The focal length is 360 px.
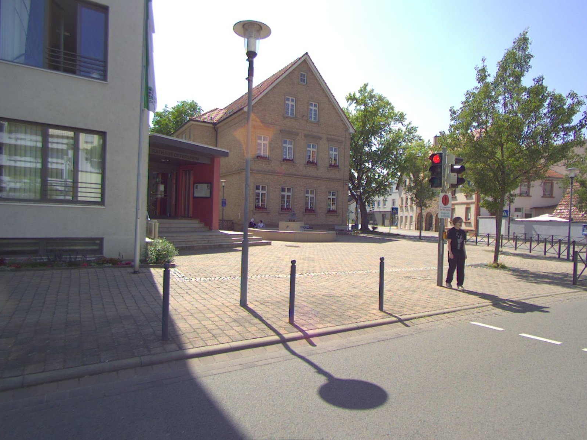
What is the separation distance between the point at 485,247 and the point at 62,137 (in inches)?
884

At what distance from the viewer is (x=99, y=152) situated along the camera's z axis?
389 inches

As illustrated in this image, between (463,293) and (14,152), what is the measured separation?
11277mm

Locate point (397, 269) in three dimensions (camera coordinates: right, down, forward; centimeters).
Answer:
(308, 142, 1073)

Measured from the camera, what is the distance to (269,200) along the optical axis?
1228 inches

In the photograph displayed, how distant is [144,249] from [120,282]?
246 cm

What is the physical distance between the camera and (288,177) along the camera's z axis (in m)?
32.0

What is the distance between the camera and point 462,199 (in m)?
46.0

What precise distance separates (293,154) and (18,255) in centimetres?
2510

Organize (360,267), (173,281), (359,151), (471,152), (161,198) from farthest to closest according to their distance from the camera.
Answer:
(359,151) > (161,198) > (471,152) > (360,267) > (173,281)

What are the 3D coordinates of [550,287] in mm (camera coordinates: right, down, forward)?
(6329, 1602, 8883)

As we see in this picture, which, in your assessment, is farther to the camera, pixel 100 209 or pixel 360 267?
pixel 360 267

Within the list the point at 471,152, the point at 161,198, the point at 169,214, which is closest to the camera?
the point at 471,152

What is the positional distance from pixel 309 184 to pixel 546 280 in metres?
24.4

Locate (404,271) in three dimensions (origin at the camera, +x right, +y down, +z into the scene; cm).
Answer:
(326, 145, 1059)

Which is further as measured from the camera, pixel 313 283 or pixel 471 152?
pixel 471 152

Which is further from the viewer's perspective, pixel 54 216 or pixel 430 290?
pixel 54 216

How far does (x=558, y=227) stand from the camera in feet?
106

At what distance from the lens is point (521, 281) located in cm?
967

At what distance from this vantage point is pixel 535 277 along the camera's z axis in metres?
10.5

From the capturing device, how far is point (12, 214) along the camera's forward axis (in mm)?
8820

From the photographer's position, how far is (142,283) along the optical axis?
7.20m

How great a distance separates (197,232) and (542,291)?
11.6 meters
